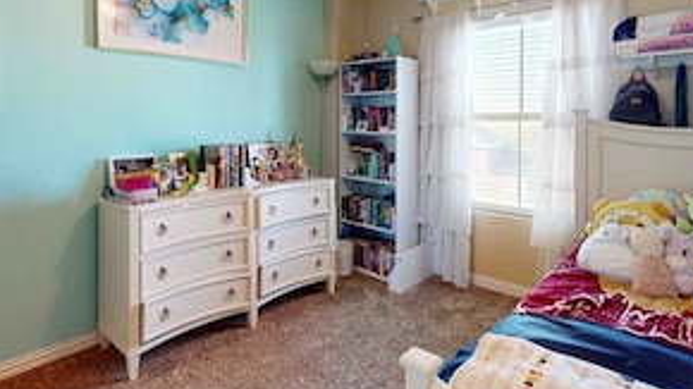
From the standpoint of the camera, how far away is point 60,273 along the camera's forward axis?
242cm

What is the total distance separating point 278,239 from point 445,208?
47.2 inches

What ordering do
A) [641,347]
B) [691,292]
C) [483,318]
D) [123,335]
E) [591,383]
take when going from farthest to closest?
[483,318] → [123,335] → [691,292] → [641,347] → [591,383]

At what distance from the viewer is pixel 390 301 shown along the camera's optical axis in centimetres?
313

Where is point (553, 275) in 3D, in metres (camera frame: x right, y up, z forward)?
(0.80, -0.29, 1.93)

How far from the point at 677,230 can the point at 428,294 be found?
163 centimetres

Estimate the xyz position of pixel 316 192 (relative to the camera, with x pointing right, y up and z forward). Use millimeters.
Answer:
(-199, 54, 3103)

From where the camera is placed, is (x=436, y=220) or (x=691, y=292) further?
(x=436, y=220)

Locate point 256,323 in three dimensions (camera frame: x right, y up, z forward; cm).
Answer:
(-51, -69, 282)

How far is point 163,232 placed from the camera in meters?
2.38

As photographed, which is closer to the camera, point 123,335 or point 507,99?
point 123,335

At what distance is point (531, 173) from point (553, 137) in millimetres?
362

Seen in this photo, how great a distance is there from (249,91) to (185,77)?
1.61 feet

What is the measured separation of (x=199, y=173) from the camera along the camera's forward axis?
283cm

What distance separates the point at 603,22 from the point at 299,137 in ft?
6.94

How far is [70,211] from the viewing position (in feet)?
7.90

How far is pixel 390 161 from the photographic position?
3477mm

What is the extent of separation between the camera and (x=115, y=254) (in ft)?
7.80

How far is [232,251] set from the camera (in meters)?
2.70

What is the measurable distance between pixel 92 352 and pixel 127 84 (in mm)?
1383

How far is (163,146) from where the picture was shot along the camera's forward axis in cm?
275

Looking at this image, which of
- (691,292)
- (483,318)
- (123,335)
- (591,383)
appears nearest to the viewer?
(591,383)

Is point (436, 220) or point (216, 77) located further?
point (436, 220)
